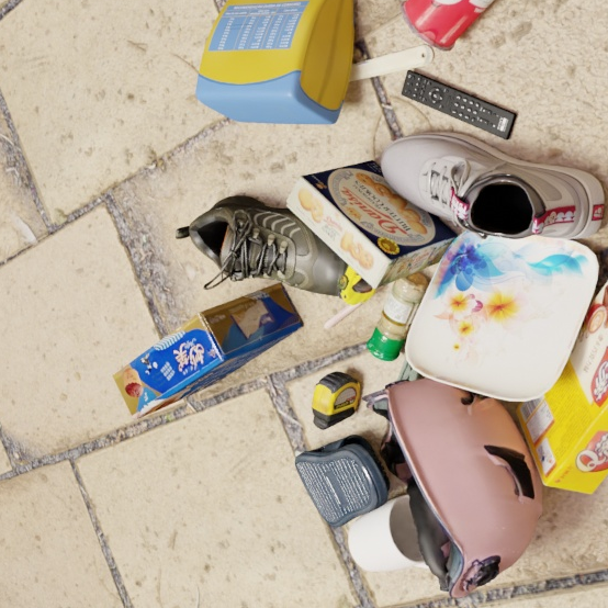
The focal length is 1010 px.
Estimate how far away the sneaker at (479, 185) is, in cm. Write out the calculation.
Edge pixels: (380, 155), (601, 224)
Real span across the line of sight ~ 24.2 cm
Apparent span = sqrt((601 - 380)**2 + (224 - 155)**2) = 232 px
Distance from the camera = focal length * real span / apparent span = 1010 * 24.2 / 232 = 105.4 cm
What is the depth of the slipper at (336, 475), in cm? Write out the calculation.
Edge pixels: (327, 444), (362, 515)
Real span across the line of sight ~ 9.7 cm
Apparent span = sqrt((362 - 327)**2 + (515 - 444)**2) = 79 px
Distance from the camera = focal length * real span / apparent span = 1010 * 9.7 / 79 = 124.0 cm
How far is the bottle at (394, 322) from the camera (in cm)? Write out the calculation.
Edge pixels: (416, 272), (380, 359)
Real span across the line of sight ~ 11.2 cm
Apparent span = sqrt((416 - 380)**2 + (359 - 272)**2) = 94 px
Distance from the camera = focal length * real span / apparent span = 1010 * 11.2 / 94 = 120.3 cm
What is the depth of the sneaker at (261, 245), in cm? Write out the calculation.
Edge pixels: (177, 237), (328, 246)
Real span across the line of sight ~ 18.4 cm
Apparent span = sqrt((328 - 177)**2 + (246 - 237)**2) = 151 px
Distance from the camera = focal length * real span / apparent span = 1010 * 18.4 / 151 = 123.1 cm
